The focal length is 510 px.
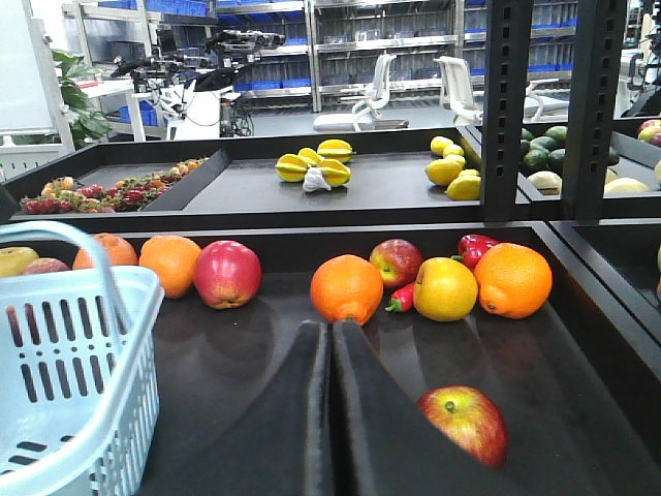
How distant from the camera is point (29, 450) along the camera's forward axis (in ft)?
1.599

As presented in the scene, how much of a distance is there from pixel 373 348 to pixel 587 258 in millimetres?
309

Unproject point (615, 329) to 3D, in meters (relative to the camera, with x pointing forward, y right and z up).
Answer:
(0.520, 0.283, -0.096)

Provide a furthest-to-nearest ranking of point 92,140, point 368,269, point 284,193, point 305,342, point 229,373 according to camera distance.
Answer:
point 92,140, point 284,193, point 368,269, point 229,373, point 305,342

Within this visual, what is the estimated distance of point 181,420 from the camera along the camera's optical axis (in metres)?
0.527

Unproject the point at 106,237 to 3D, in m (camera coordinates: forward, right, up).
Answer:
(0.788, -0.353, -0.005)

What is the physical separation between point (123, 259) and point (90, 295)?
0.942ft

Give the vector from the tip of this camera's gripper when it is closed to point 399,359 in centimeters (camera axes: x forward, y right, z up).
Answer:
(47.9, 7.6, -11.8)

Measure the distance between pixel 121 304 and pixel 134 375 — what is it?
0.199 feet

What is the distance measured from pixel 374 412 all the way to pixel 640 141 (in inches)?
63.51

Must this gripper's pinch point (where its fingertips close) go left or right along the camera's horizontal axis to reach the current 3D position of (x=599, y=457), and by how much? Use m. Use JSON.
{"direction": "right", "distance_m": 0.229}

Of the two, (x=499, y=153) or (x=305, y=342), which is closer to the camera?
(x=305, y=342)

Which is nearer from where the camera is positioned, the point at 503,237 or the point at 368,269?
the point at 368,269

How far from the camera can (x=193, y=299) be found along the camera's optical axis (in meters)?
0.774

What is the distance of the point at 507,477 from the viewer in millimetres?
432

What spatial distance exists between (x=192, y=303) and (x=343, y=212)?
30.9 centimetres

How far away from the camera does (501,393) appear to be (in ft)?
1.745

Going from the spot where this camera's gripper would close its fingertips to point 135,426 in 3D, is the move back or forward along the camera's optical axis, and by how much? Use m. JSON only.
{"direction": "forward", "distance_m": 0.281}

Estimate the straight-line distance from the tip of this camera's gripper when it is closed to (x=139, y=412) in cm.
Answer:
35.8

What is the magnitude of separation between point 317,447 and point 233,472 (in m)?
0.013

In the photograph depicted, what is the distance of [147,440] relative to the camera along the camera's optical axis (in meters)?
0.458

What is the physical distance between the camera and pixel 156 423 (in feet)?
1.731

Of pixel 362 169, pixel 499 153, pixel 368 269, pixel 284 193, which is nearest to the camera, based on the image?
pixel 368 269

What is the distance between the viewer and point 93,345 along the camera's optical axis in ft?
1.723

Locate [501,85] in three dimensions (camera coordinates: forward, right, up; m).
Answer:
(0.748, 0.244, 0.218)

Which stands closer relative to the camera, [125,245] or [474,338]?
[474,338]

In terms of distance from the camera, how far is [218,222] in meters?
0.940
